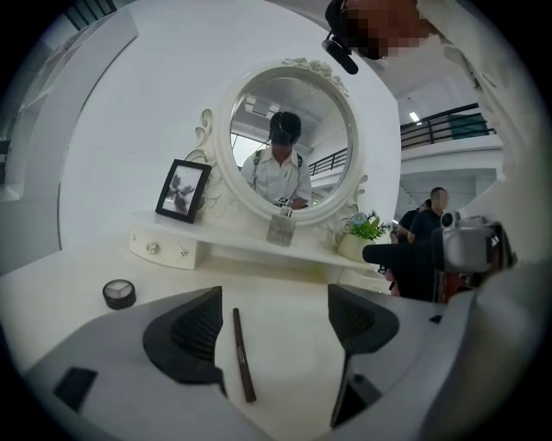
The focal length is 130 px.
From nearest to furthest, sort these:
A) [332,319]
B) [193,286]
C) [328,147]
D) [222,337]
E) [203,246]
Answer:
1. [332,319]
2. [222,337]
3. [193,286]
4. [203,246]
5. [328,147]

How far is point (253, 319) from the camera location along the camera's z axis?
0.176m

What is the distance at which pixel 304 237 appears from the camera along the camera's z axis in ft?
1.401

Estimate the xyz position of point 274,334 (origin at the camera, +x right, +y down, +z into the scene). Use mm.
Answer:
(-1, 167, 157)

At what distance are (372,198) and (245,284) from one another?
0.636 meters

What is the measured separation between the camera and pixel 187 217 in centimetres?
28.4

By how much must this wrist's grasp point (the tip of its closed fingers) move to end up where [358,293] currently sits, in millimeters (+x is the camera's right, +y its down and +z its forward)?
(37, -15, -52)

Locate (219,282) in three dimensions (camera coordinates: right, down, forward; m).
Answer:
(-0.117, 0.126, 0.247)

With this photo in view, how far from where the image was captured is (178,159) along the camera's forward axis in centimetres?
28.9

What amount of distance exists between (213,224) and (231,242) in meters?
0.136

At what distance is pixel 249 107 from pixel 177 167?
319 mm

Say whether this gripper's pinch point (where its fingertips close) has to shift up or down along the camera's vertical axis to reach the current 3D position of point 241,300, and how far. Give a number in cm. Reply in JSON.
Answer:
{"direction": "down", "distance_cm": 9.1}

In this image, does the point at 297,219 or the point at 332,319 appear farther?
the point at 297,219

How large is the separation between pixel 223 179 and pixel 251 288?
0.289 meters

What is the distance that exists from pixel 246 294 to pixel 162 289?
154 mm

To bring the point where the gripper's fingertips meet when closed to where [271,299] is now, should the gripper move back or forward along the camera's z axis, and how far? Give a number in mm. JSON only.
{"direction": "forward", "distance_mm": 134}

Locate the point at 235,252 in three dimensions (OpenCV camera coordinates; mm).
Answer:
(-119, 93, 377)

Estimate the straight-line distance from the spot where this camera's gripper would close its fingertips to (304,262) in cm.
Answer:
35.5

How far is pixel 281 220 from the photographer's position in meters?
0.324

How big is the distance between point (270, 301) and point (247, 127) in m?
0.505

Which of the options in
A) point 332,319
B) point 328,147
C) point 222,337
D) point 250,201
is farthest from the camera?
point 328,147

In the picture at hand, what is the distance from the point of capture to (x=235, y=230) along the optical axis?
37.0cm

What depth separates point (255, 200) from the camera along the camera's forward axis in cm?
36.4

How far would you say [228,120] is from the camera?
311 millimetres

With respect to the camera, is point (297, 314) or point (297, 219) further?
point (297, 219)

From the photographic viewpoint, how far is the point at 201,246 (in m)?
0.274

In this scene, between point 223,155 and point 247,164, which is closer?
point 223,155
